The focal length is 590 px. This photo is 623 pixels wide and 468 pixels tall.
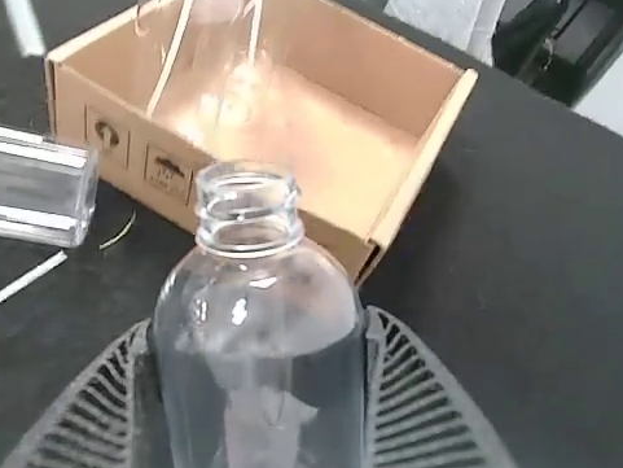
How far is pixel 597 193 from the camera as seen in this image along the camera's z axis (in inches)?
14.77

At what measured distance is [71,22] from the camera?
0.320 metres

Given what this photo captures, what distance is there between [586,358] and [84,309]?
0.746 feet

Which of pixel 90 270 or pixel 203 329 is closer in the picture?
pixel 203 329

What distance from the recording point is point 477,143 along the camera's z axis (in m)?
0.368

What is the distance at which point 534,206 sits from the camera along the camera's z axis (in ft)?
1.137

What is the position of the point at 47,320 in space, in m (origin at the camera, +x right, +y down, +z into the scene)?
(-0.097, 0.032, 0.211)

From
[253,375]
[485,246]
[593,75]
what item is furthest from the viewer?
[593,75]

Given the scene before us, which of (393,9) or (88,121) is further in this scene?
(393,9)

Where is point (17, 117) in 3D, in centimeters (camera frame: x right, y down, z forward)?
(-13.6, -5.4, 26.4)

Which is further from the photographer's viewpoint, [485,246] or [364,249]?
[485,246]

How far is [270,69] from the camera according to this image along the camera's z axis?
1.101 feet

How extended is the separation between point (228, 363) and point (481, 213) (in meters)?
0.248

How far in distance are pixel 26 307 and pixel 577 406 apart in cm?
23.3

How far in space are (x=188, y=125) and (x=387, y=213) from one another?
11.8 centimetres

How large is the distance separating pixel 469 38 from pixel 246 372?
2.003 feet

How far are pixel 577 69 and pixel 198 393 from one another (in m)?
1.997

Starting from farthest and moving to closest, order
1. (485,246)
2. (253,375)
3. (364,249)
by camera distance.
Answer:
(485,246)
(364,249)
(253,375)

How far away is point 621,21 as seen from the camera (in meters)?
1.792

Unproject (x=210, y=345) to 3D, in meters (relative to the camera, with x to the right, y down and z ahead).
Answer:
(-0.019, 0.021, 0.108)

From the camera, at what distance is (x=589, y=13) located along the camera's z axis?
1.794m

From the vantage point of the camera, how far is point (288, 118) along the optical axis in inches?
12.93

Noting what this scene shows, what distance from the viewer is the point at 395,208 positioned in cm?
23.6
